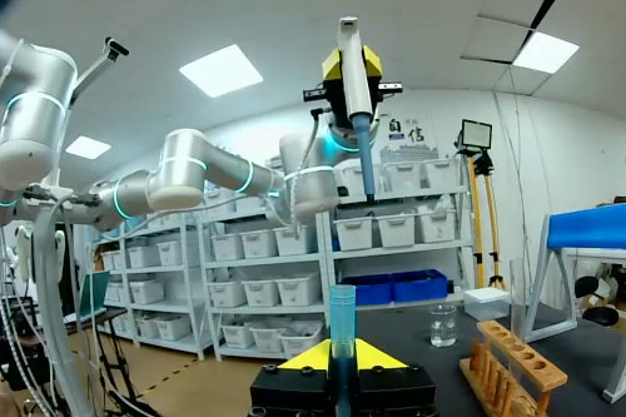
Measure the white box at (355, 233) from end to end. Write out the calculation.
Real size: about 24.3 cm
Edge pixels: (338, 235), (370, 232)
Apparent size = sqrt((370 - 338)^2 + (235 - 232)^2) = 32 px
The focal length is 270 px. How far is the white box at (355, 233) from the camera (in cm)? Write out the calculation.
Depth = focal length * real size / apparent size = 270 * 24.3 / 32 = 205.0 cm
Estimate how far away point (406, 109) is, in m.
2.487
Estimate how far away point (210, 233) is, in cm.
260.0
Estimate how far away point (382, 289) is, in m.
1.942
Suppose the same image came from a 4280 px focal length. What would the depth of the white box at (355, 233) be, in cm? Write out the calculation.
Depth = focal length * real size / apparent size = 4280 * 24.3 / 32 = 3250.1 cm
